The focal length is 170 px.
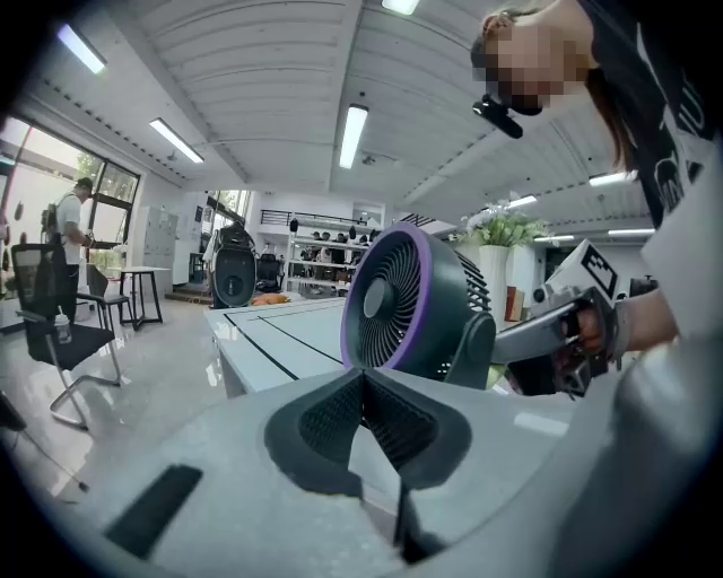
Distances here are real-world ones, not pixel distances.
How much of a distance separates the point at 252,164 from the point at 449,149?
3556mm

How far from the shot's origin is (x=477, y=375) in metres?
0.10

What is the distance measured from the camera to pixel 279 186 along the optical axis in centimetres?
335.1

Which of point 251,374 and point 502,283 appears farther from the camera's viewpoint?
point 502,283

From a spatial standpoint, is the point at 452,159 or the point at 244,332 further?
the point at 452,159

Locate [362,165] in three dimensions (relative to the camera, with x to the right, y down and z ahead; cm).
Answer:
(-0.4, -219.0, 280.8)

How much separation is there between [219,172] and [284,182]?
1.45 metres

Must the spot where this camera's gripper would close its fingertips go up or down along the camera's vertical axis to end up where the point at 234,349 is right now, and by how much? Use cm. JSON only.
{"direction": "down", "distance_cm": 6.1}

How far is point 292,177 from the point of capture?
3246 millimetres

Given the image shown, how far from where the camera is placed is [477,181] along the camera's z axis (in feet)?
8.48

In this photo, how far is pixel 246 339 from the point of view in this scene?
28.4 centimetres

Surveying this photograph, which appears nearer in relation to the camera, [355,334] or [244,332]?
[355,334]

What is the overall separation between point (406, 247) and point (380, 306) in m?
0.07

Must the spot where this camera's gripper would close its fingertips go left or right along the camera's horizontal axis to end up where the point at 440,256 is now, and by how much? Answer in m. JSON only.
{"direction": "right", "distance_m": 0.045}

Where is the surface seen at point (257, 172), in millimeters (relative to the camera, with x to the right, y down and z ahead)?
(-2261, -2375, 2927)

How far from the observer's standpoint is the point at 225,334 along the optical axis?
0.28 metres

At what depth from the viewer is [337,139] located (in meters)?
2.00

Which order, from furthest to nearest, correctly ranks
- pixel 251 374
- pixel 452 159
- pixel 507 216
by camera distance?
pixel 452 159 → pixel 507 216 → pixel 251 374

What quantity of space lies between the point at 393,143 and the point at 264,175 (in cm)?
279.7

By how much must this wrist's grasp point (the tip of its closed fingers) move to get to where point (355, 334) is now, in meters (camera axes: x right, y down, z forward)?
(-0.017, 0.011, 0.093)

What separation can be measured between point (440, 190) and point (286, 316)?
3.98m

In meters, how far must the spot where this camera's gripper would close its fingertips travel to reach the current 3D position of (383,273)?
0.11

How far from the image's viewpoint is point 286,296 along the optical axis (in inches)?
111.86

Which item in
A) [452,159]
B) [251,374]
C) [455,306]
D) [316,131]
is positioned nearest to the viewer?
[455,306]

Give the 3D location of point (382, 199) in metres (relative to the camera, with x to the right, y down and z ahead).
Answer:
(0.492, -2.037, 3.897)

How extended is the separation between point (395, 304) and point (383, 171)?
356.5 cm

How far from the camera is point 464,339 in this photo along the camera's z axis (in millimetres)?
95
